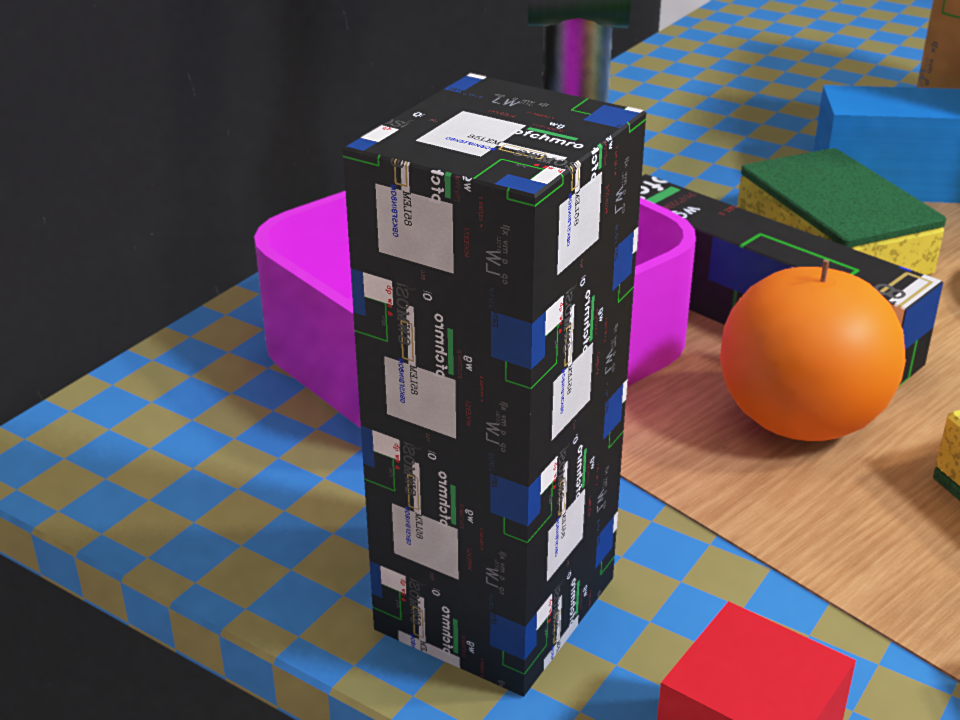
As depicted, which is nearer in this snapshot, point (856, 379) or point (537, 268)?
point (537, 268)

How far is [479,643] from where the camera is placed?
1.518 ft

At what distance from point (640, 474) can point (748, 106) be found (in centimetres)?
45.5

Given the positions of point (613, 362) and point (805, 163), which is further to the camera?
point (805, 163)

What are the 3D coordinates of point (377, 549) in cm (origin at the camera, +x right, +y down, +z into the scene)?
(-3.7, 6.9, 46.8)

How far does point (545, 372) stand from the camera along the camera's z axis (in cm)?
39.7

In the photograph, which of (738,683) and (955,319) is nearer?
(738,683)

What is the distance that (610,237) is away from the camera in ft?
1.353

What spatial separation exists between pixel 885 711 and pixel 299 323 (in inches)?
12.27

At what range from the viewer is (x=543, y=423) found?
40.8cm

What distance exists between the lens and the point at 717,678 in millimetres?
411

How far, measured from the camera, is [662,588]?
0.513 meters

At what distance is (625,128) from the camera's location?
1.305ft

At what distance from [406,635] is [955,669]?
203 millimetres

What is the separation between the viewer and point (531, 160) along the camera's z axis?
1.233ft

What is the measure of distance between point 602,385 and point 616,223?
61mm

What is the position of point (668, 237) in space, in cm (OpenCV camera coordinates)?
(9.6, -6.2, 65.2)
